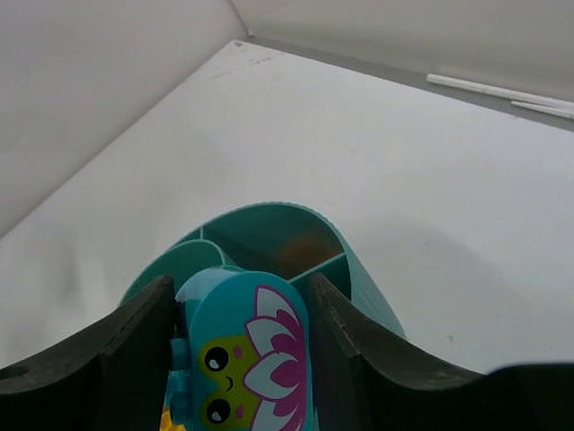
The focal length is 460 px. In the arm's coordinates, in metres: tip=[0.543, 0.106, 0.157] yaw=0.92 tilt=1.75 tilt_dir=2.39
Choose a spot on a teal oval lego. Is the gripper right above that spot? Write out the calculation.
Teal oval lego: at (246, 387)
Where the gripper would land: (242, 283)
Offset right in the image: about -0.004 m
Offset up in the image: about -0.033 m
Image right, in the arm's axes = (cos(yaw), sin(yaw)) = (cos(0.92), sin(0.92)) = (0.606, 0.796)
Image up, in the arm's axes = (-sin(yaw), cos(yaw)) = (-0.796, 0.606)
Move = offset right * image right + offset up * image up = -0.004 * (0.606, 0.796) + (-0.033) * (-0.796, 0.606) = (0.024, -0.023) m
Target = tip + move = (0.543, 0.106) + (0.024, -0.023) = (0.567, 0.083) m
Length of the move = sqrt(0.024^2 + (-0.023)^2) = 0.033 m
Lined up (within 0.02 m)? 0.033 >= 0.02, so no
